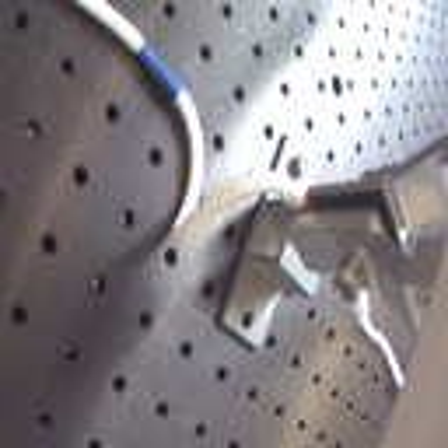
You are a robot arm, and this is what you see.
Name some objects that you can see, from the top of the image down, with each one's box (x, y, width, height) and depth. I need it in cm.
white cable: [74, 0, 70, 56]; 14.2 cm
white cable: [175, 88, 31, 140]; 16.8 cm
metal bolt: [287, 154, 21, 24]; 20.5 cm
metal bracket: [220, 200, 98, 146]; 17.7 cm

